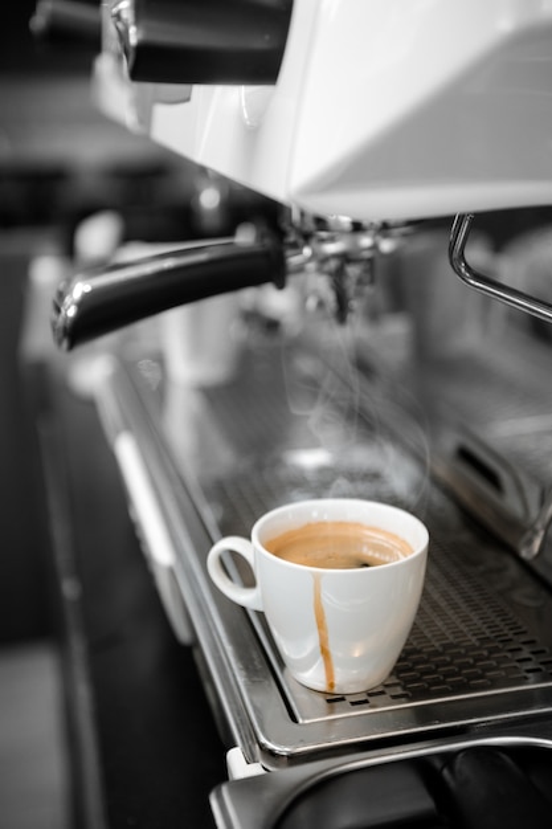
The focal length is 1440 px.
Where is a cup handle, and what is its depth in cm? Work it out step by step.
Pixel: (224, 578)
Opposite edges: (221, 538), (250, 609)
Span in the image = sqrt((250 - 221)^2 + (609 - 538)^2) = 77 px
True span: about 3.2 cm
Distance from the camera = focal length * true span / span in the image = 1440 * 3.2 / 77 = 59.8 cm
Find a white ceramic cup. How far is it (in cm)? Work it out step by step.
Pixel: (327, 599)
Opposite edges: (224, 538), (407, 636)
Span in the image = sqrt((407 - 224)^2 + (636 - 538)^2) = 208 px
True span: about 8.1 cm
Distance from the camera = focal length * true span / span in the image = 1440 * 8.1 / 208 = 56.1 cm
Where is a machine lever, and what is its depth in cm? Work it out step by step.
Pixel: (160, 285)
Opposite edges: (52, 317), (282, 250)
Span in the image = sqrt((282 - 52)^2 + (317 - 250)^2) = 240 px
True span: about 10.6 cm
Distance from the camera = focal length * true span / span in the image = 1440 * 10.6 / 240 = 63.6 cm
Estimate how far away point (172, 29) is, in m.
0.482
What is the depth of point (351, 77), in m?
0.461
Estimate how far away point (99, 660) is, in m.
0.715
